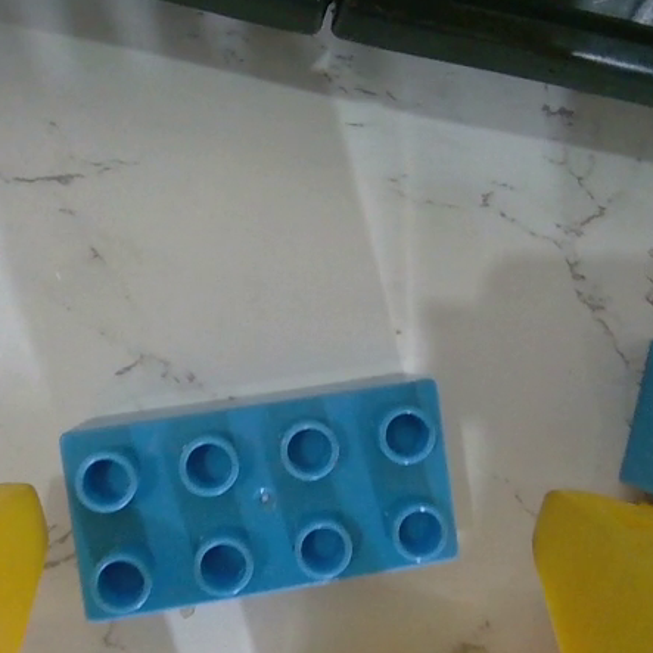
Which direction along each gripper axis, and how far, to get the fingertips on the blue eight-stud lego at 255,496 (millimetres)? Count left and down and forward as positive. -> +6, -1, +3
